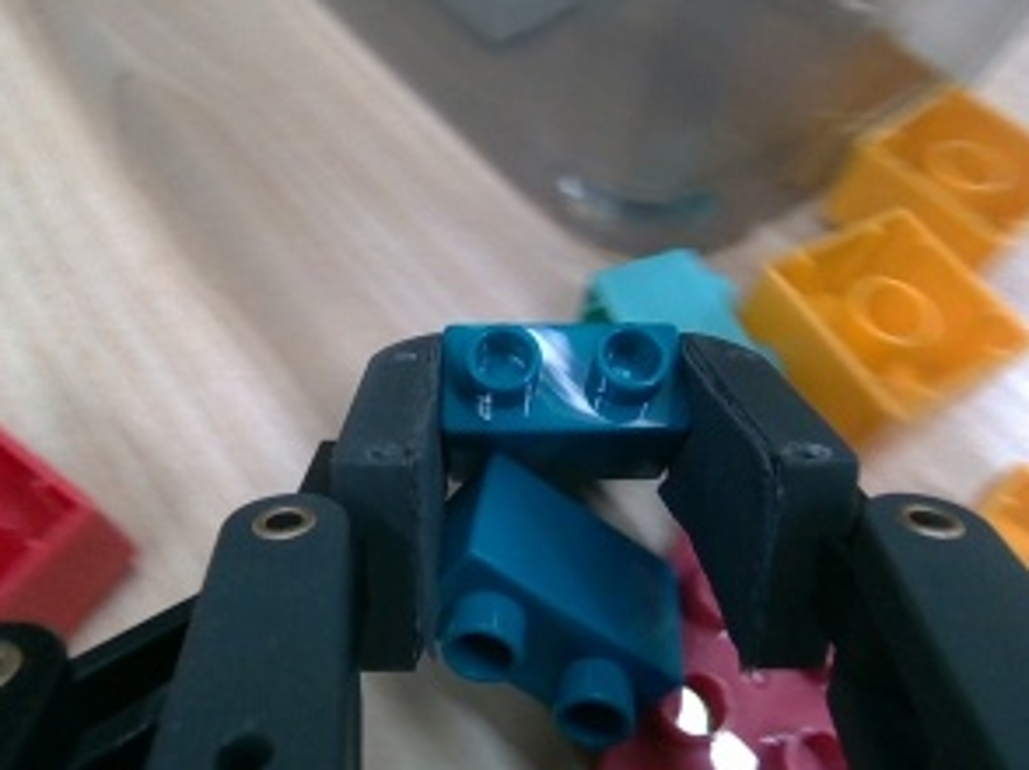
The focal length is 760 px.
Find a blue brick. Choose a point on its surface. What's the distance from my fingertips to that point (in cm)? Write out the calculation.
Where the fingertips would meet: pixel (558, 397), depth: about 11.2 cm
Blue brick: pixel (558, 607), depth: about 7.6 cm
Forward = object depth - fingertip depth = 7.6 - 11.2 = -3.6 cm
Right of the fingertips: about -0.3 cm
Down from the fingertips: about 1.9 cm
Straight-line distance = sqrt(forward^2 + right^2 + down^2) = sqrt((-3.6)^2 + (-0.3)^2 + 1.9^2) = 4.1 cm
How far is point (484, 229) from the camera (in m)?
0.152
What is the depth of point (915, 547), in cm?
6.4
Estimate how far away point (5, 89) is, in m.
0.166
